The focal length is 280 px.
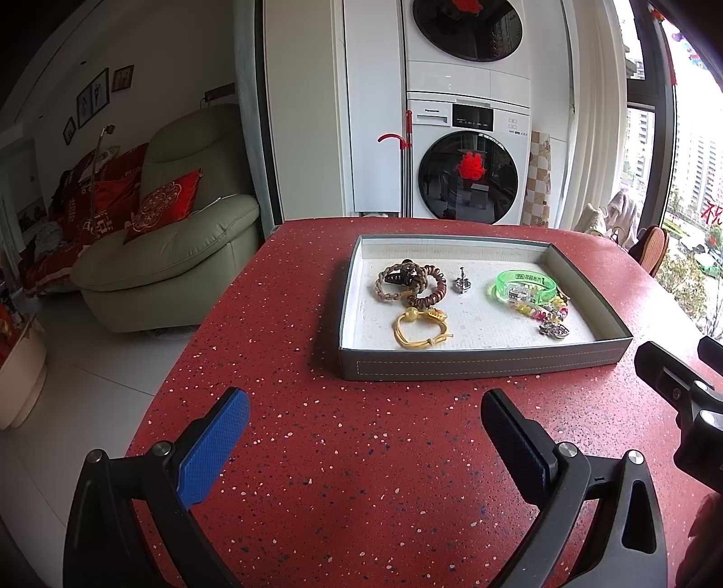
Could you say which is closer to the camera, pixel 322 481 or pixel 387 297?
pixel 322 481

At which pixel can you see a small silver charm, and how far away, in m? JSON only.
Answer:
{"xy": [461, 284], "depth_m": 0.313}

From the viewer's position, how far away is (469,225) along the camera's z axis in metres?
0.499

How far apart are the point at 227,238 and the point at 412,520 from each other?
3.000 feet

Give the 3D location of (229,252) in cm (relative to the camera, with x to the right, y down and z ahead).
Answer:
(-46.5, -19.6, 86.6)

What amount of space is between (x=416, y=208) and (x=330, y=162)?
1.714ft

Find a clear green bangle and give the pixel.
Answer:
[523,285]

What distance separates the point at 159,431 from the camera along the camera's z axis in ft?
0.588

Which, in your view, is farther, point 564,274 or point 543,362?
point 564,274

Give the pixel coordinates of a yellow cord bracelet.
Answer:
[417,333]

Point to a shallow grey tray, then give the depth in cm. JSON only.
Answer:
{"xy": [479, 361], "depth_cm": 20.0}

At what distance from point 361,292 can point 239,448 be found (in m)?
0.212

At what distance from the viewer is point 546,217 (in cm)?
123.2

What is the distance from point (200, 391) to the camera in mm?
218

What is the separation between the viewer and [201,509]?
0.433 feet

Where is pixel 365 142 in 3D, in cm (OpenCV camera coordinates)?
(0.6, -77.8, 113.5)

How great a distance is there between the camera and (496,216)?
1.245 m

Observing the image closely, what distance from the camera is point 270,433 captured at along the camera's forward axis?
187 millimetres

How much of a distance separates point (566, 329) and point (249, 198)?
1.148 metres

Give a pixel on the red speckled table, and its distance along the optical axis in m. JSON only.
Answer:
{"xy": [280, 407], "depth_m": 0.206}

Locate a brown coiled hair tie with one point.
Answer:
[409,282]

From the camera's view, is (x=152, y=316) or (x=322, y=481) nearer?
(x=322, y=481)

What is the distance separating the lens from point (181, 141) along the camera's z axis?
43.79 inches
